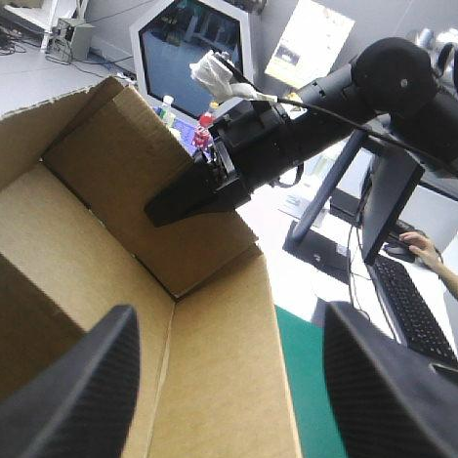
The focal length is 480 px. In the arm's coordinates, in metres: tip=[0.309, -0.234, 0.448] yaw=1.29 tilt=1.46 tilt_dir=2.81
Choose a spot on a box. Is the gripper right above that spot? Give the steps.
Box: pixel (105, 155)
Spot straight below the gripper: below the image
Offset right in the image ≈ -0.069 m
Offset up in the image ≈ 0.301 m
Image right, in the arm's axes = (cos(yaw), sin(yaw)) = (cos(1.29), sin(1.29)) = (0.277, 0.961)
Image up, in the arm's axes = (-sin(yaw), cos(yaw)) = (-0.961, 0.277)
Move = offset right × image right + offset up × image up = -0.069 × (0.277, 0.961) + 0.301 × (-0.961, 0.277) = (-0.308, 0.017) m
Goal = tip + move = (0.309, -0.234) + (-0.308, 0.017) = (0.001, -0.217) m
Length of the move = √((-0.308)² + 0.017²) = 0.308 m
Lined up (within 0.02 m)? 0.308 ≥ 0.02, so no
